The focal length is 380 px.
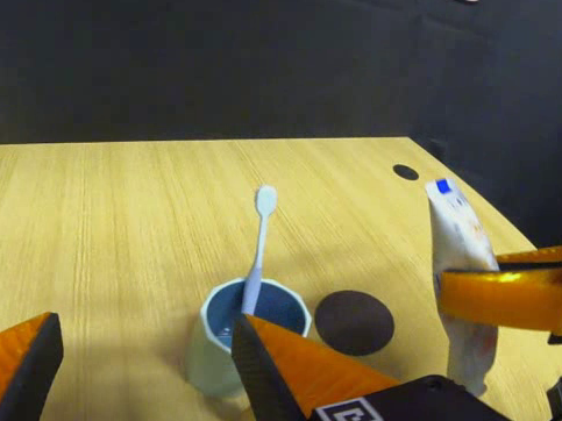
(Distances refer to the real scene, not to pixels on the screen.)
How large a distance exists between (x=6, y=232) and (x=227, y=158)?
13.62 inches

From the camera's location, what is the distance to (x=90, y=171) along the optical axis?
46.2cm

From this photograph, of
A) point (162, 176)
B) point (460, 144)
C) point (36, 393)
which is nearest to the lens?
point (36, 393)

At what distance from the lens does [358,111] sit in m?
0.689

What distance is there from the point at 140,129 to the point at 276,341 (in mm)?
488

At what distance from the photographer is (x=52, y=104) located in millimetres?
432

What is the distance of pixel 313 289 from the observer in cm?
41.4

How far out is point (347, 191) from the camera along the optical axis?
1.898ft

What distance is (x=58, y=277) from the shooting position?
0.325m

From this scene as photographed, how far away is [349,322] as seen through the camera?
1.271 feet

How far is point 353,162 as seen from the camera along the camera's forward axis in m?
0.659

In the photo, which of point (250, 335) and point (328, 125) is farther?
point (328, 125)

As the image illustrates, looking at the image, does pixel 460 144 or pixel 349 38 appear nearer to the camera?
pixel 349 38

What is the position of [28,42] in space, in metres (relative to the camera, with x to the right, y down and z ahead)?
(-0.312, -0.246, 0.349)

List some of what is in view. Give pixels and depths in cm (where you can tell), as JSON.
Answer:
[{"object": "dark coaster", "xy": [354, 321], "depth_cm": 39.1}, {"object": "light wooden desktop", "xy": [55, 233], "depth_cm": 36.6}, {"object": "cup", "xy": [223, 339]}, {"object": "black cloth", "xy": [125, 58], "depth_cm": 43.1}, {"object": "toothbrush", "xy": [261, 233]}]

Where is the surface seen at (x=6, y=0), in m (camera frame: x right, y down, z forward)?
(-0.317, -0.295, 0.292)

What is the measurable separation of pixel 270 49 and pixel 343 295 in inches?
15.80

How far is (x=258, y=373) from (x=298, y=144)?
1.873 ft
